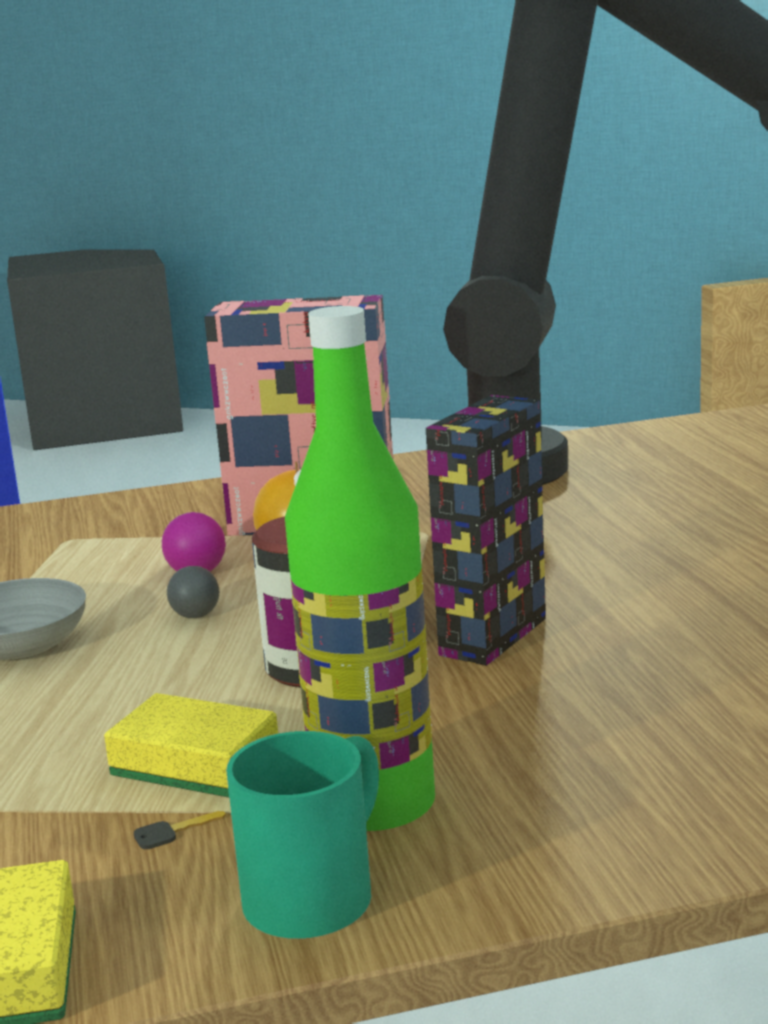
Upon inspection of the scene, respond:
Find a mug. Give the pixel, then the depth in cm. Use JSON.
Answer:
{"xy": [305, 833], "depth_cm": 71.4}

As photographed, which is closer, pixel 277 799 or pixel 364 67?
pixel 277 799

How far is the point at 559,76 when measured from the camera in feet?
4.21

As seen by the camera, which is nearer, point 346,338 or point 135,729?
point 346,338

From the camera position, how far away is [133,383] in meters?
4.22

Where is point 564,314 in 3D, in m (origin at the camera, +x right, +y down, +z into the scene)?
(0.512, -0.560, 3.981)

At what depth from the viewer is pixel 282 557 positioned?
97.4 centimetres

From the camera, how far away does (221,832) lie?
83.7cm

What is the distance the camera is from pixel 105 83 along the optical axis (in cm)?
429.6

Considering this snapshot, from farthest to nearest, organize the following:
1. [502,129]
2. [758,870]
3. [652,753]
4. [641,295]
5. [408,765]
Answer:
[641,295]
[502,129]
[652,753]
[408,765]
[758,870]

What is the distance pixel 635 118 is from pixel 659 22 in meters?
2.52

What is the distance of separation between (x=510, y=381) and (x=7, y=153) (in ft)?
11.64

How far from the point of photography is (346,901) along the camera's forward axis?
73.7 cm

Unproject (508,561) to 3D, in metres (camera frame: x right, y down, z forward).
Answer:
(0.091, 0.036, 1.032)

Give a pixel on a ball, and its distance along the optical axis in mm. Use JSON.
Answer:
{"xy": [193, 592], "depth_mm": 1118}

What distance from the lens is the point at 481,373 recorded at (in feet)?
4.51

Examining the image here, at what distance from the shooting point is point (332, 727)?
31.81 inches

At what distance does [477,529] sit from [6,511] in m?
0.64

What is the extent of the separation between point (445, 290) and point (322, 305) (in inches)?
113.06
